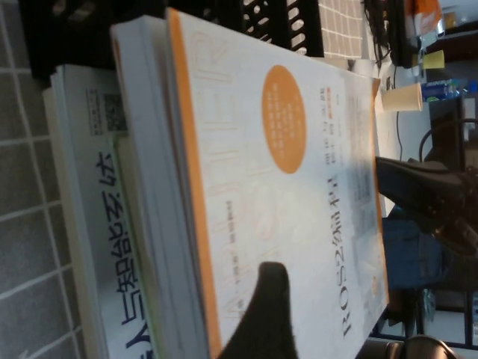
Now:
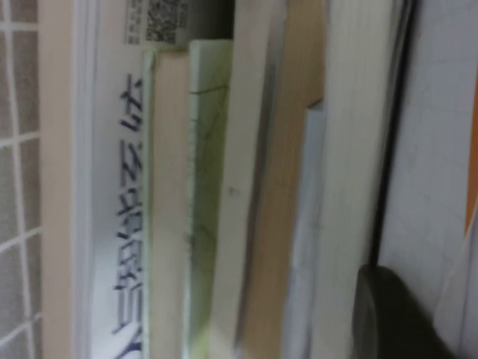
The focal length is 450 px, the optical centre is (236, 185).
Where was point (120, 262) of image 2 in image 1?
[118, 273]
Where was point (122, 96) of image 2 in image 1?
[97, 165]
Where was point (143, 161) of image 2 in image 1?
[121, 204]
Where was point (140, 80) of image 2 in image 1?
[109, 154]
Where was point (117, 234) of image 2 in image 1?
[112, 253]
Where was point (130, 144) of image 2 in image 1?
[109, 194]
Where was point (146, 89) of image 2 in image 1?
[114, 159]
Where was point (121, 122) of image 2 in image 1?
[100, 181]
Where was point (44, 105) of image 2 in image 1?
[60, 183]
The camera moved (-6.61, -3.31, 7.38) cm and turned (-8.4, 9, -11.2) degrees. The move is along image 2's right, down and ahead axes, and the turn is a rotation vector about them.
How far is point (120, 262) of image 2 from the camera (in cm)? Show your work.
In image 1: (118, 273)
Lens distortion: small
With the camera's turn undone = (118, 273) rotated by (8.4, -9, 11.2) degrees = (32, 177)
Disparity in x = 32 - 120 = -88 px
Pixels from centre = 32 - 236 = -204 px
Depth = (focal length * move right - pixels from centre * move ahead) / disparity = (450 * (-6.61) - (-204) * 7.38) / (-88) = (-2974.5 - (-1505.52)) / (-88) = -1468.98 / (-88) = 16.7 cm
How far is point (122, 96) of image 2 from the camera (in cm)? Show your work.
In image 1: (97, 165)
Lens distortion: small
With the camera's turn undone = (97, 165) rotated by (8.4, -9, 11.2) degrees = (25, 58)
Disparity in x = 25 - 122 = -97 px
Pixels from centre = 25 - 236 = -211 px
Depth = (focal length * move right - pixels from centre * move ahead) / disparity = (450 * (-6.61) - (-211) * 7.38) / (-97) = (-2974.5 - (-1557.18)) / (-97) = -1417.32 / (-97) = 14.6 cm
